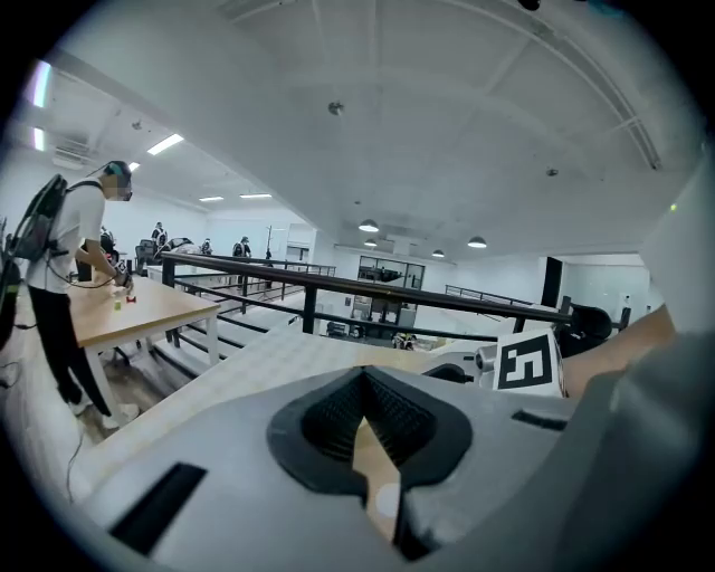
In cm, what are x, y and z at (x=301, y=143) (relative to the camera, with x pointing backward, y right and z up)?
(-253.7, -111.8, 261.0)

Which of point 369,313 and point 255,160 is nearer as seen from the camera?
point 255,160

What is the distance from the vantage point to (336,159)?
3.423 metres

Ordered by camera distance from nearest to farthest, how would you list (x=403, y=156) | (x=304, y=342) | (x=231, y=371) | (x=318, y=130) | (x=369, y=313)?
(x=231, y=371), (x=304, y=342), (x=318, y=130), (x=403, y=156), (x=369, y=313)

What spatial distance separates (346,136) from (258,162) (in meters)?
1.852

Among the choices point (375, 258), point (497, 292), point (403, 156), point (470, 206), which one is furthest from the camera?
point (375, 258)

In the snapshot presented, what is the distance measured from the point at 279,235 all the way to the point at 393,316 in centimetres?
704.4

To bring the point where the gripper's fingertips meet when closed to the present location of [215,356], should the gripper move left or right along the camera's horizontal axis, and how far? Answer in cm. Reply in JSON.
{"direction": "left", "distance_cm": 97.5}

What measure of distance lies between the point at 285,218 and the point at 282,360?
235.38 inches

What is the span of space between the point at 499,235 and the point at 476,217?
1204 mm

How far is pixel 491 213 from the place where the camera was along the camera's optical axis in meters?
4.286

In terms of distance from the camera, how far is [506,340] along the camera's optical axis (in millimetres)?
146

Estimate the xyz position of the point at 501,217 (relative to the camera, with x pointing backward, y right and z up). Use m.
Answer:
(-4.234, 4.389, 2.073)

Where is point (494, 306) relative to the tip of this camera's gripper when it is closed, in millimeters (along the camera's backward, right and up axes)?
(-756, 796, -89)

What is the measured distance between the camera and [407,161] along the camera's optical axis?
3.275m

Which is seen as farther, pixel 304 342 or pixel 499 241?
pixel 499 241

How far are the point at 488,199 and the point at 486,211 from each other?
64.3 centimetres

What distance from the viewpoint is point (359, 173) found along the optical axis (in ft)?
12.770

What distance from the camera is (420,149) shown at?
112.06 inches

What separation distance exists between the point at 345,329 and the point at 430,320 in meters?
4.096

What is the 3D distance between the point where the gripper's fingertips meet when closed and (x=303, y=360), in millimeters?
490

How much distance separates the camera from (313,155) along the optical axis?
303.3 cm

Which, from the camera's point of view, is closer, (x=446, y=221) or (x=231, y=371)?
(x=231, y=371)

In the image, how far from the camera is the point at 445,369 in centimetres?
20.4

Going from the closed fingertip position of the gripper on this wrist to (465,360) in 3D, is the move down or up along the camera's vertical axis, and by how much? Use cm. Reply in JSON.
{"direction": "down", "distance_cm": 5.1}

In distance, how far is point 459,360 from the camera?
201mm

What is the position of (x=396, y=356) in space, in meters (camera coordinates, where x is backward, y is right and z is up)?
(-0.642, 0.140, -0.297)
